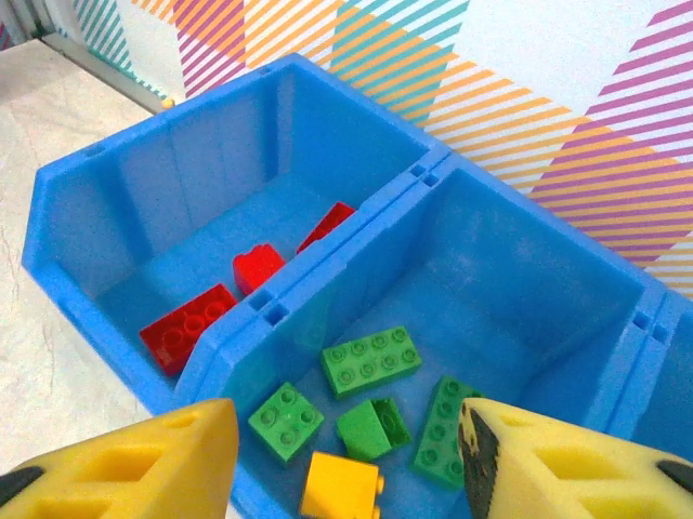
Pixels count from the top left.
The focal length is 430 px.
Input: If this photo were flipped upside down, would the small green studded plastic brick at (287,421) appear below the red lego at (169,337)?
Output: No
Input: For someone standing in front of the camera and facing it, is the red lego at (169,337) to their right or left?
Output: Right
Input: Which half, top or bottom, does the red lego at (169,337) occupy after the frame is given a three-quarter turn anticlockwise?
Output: Top
